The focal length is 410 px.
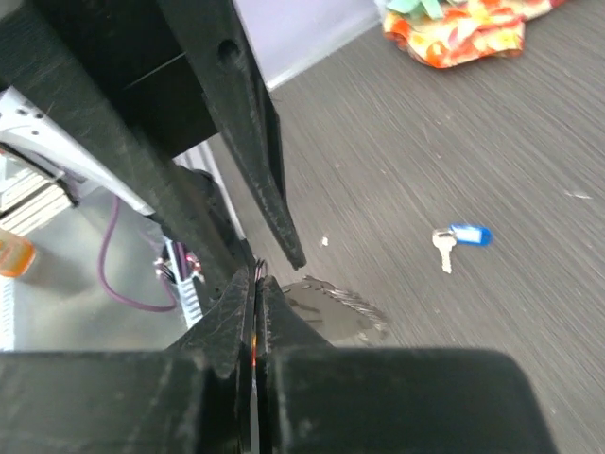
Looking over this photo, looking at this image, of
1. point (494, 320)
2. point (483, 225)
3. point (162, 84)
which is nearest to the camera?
point (162, 84)

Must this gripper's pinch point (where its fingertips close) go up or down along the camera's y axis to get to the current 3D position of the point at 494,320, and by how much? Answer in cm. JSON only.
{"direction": "down", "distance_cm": 8.0}

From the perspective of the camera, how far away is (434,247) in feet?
1.673

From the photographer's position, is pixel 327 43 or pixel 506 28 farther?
pixel 327 43

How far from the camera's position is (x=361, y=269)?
20.75 inches

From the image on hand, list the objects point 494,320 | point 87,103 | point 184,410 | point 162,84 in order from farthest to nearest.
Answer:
point 494,320 > point 162,84 > point 87,103 > point 184,410

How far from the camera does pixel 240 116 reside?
0.135 meters

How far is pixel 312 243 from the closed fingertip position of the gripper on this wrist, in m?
0.420

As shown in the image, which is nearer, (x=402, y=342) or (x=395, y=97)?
(x=402, y=342)

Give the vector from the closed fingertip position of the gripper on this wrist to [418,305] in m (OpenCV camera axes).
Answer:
(0.150, 0.071, 0.338)

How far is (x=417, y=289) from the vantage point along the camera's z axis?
0.494 m

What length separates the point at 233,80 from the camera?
13.1 centimetres

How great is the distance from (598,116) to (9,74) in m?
0.601

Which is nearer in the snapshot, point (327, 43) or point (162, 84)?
point (162, 84)

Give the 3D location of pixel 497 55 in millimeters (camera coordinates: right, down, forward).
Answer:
(272, -241, 600)

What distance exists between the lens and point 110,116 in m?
0.126

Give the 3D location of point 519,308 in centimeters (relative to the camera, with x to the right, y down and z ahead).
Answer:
(22.8, 8.7, 45.2)

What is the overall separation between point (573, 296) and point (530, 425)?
1.598 feet

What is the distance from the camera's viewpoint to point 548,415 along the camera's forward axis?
1.325ft

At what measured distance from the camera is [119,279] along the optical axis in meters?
0.653

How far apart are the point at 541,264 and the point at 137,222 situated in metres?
0.596

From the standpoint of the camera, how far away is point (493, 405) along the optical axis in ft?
0.109

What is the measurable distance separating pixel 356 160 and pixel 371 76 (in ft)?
0.524

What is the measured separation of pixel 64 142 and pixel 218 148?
0.315 meters

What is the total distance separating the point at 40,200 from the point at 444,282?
802 mm

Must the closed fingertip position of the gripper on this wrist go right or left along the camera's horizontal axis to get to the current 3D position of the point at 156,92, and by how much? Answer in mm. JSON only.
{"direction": "left", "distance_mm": 40}

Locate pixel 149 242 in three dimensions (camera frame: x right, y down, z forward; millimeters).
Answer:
(-257, 26, 666)
